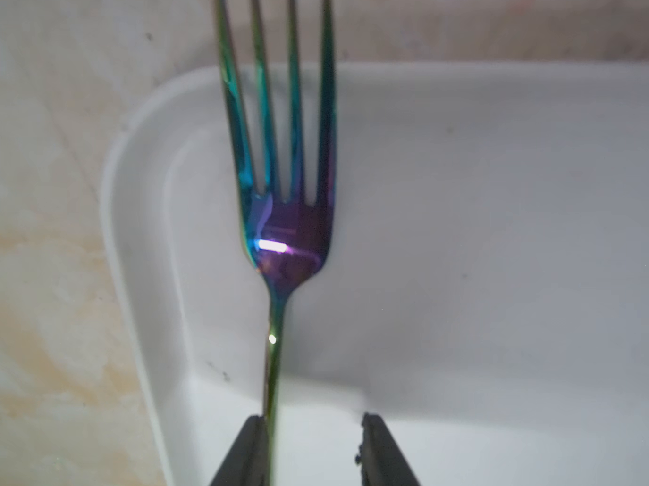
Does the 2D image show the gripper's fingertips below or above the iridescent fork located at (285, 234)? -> Below.
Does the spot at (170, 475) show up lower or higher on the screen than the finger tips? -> Lower.
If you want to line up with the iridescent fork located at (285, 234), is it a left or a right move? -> Left.
